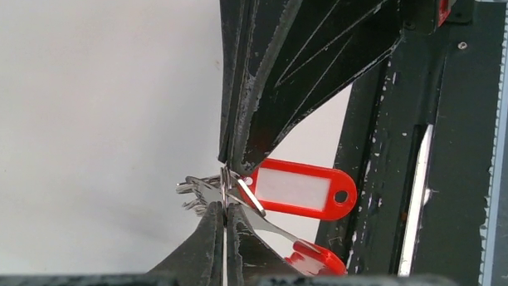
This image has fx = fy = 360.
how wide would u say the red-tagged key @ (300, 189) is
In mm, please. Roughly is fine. 22 millimeters
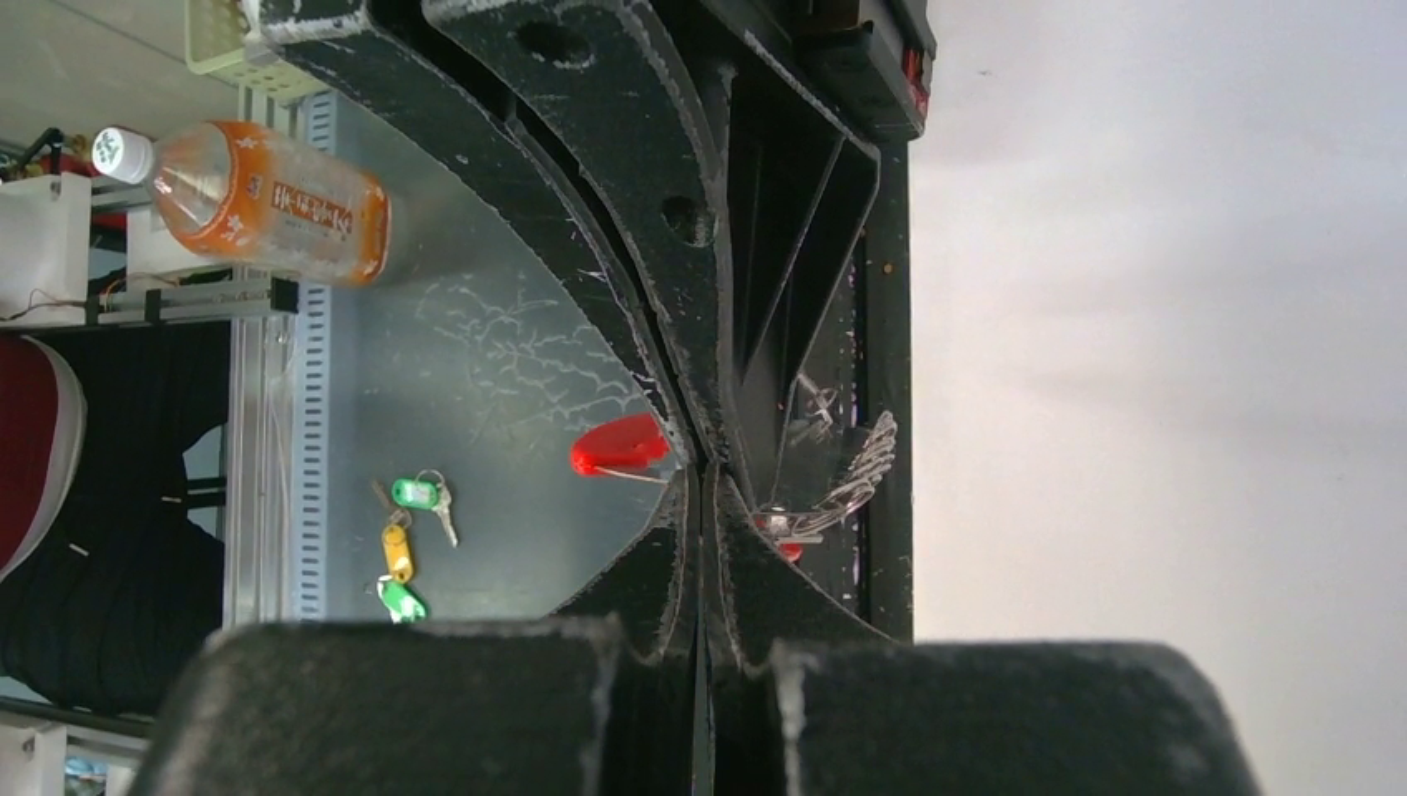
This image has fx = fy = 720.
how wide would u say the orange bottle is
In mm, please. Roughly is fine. 96 millimeters
